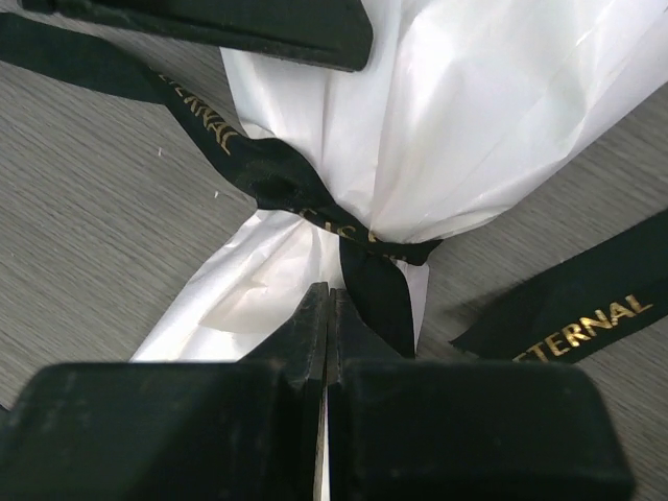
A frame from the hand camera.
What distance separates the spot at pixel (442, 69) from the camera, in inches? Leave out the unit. 5.1
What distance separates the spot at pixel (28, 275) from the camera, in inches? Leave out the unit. 8.5
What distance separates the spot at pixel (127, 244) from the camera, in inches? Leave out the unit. 8.0
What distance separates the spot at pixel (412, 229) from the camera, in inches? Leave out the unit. 5.7
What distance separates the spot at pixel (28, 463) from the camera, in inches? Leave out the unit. 1.2
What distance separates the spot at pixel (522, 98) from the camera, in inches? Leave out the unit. 4.9
